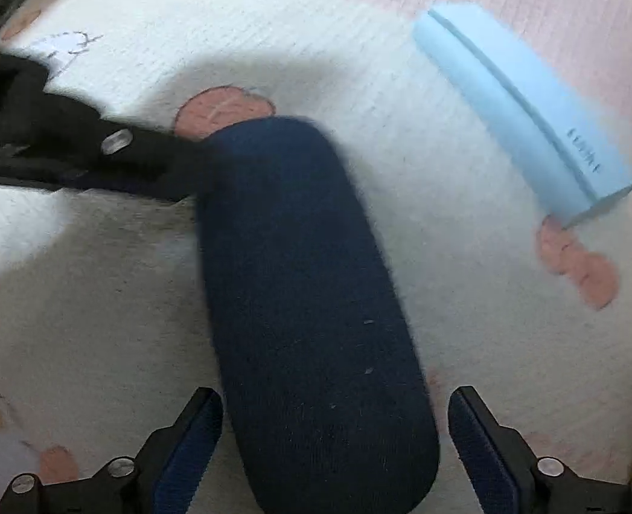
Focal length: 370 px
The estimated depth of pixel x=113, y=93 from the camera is 7.1 in.
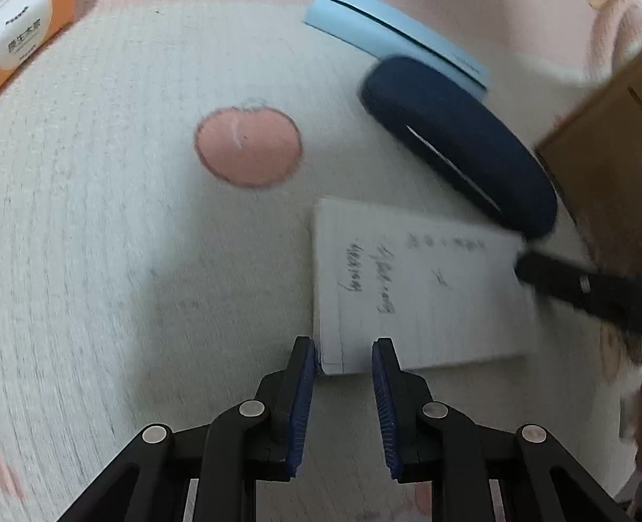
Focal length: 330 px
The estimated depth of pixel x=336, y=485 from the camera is 4.4 in.
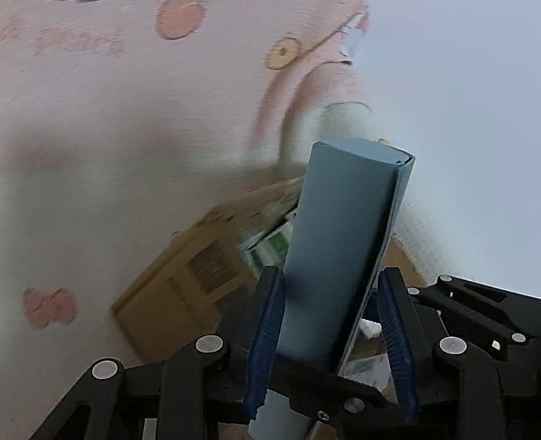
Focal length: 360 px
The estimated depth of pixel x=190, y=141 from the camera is 19.3 in.
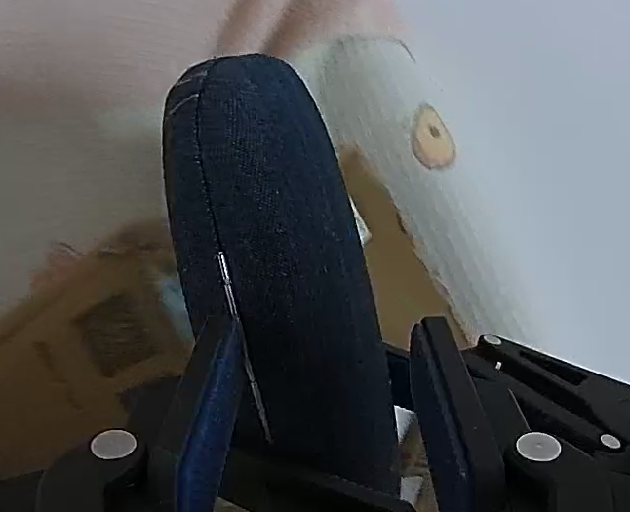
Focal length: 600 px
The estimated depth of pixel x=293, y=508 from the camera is 5.6 in.
